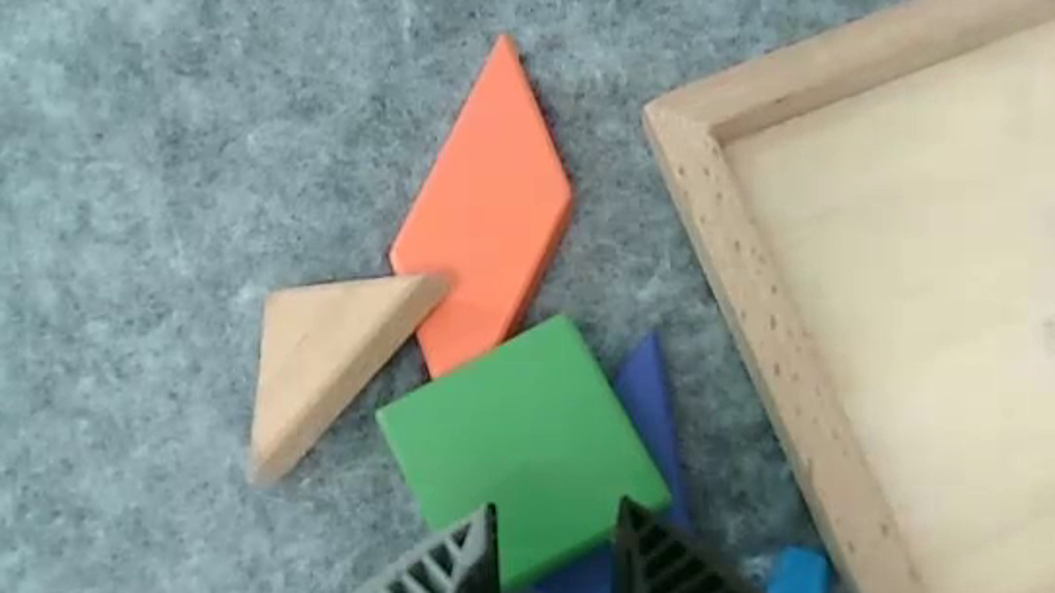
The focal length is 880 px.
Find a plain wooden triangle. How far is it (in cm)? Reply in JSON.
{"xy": [325, 356], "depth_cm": 15.3}
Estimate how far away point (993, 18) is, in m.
0.159
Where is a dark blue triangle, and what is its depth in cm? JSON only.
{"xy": [649, 401], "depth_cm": 14.7}
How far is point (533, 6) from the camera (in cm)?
17.4
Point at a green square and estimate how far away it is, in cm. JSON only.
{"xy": [519, 446], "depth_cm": 13.7}
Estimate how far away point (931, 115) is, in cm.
16.2
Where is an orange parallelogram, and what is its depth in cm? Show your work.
Position in the image: (486, 212)
Endpoints: (425, 183), (556, 250)
Size in the image = √((556 - 425)² + (250 - 183)²) = 147 px
Real size ≈ 2.7 cm
Distance = focal length × real size / size in the image = 880 × 2.7 / 147 = 16.2 cm
